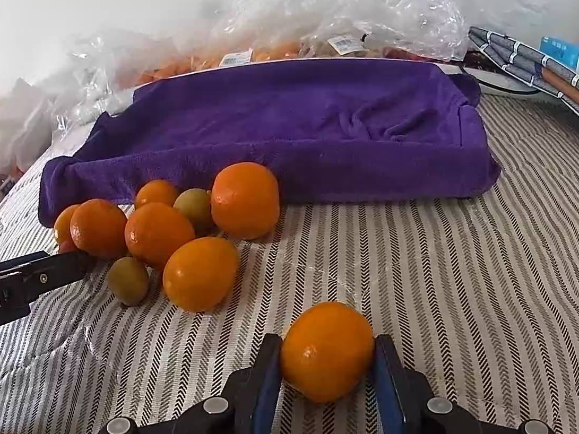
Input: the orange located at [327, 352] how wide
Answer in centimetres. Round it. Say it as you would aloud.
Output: three centimetres
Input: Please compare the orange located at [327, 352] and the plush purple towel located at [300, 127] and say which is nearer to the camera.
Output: the orange
